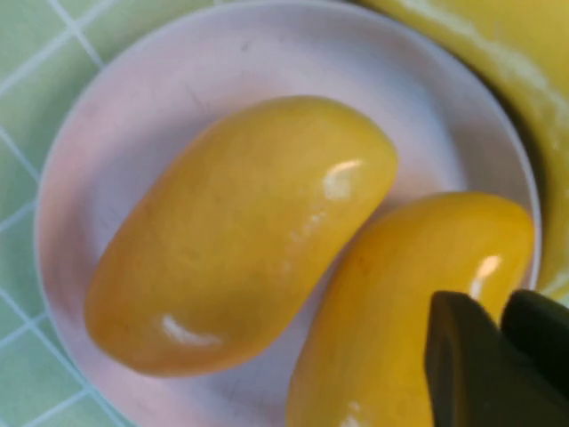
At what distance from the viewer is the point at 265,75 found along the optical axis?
188 mm

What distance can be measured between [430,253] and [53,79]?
0.482ft

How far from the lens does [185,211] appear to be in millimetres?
165

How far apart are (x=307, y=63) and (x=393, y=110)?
0.04 metres

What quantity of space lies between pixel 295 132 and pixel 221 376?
0.413ft

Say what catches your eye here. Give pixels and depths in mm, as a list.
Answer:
- pink plate (268, 53): 183 mm

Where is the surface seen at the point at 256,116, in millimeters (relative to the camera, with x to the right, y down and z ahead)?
(-8, -32, 166)

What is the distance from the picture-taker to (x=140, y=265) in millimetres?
171

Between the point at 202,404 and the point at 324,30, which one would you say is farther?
the point at 202,404

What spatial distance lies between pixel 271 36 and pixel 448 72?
0.197 ft

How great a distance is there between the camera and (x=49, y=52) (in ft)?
0.64

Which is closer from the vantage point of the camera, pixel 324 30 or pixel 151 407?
pixel 324 30

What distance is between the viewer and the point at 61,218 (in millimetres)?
201

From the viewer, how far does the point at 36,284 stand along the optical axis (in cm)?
22.8

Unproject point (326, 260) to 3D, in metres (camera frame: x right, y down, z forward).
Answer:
(0.015, 0.013, 0.173)

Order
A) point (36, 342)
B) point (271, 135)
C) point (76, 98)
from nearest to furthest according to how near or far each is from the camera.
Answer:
point (271, 135)
point (76, 98)
point (36, 342)

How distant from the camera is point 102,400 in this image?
24.7 centimetres

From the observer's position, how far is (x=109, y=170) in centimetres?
20.3
